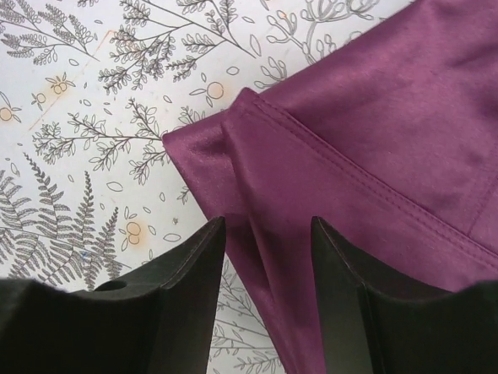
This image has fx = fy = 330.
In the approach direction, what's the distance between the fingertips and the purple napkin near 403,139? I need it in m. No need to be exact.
0.04 m
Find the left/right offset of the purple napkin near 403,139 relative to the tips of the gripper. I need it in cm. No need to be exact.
6 cm to the right
